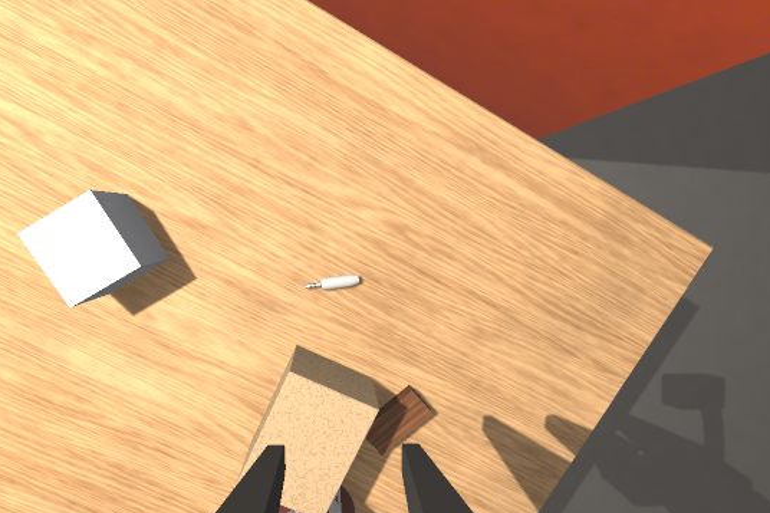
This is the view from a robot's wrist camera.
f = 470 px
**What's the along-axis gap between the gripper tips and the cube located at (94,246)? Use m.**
0.190 metres

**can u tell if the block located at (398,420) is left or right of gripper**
right

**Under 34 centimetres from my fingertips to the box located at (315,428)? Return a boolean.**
true

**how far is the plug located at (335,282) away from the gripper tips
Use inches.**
9.5 inches

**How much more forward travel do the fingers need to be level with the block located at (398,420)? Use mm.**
230 millimetres

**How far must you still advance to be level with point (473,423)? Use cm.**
24.7 centimetres

